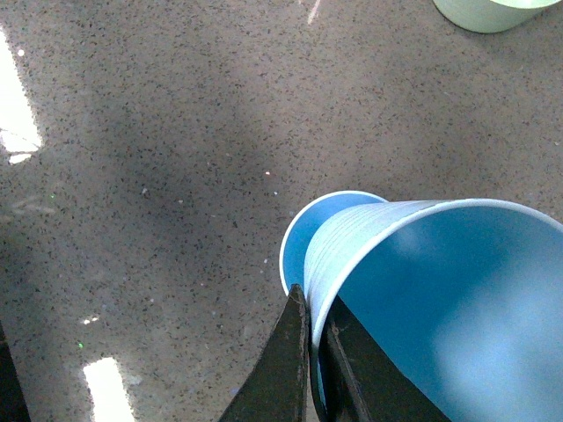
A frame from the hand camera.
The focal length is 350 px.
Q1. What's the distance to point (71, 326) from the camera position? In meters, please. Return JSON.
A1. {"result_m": 0.237}

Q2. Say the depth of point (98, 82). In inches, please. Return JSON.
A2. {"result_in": 10.3}

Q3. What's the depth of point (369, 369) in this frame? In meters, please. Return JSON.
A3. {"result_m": 0.066}

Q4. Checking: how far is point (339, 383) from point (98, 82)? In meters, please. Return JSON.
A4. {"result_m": 0.278}

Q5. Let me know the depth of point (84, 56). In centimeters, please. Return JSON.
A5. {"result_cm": 26.4}

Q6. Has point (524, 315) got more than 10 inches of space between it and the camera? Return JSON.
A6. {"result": false}

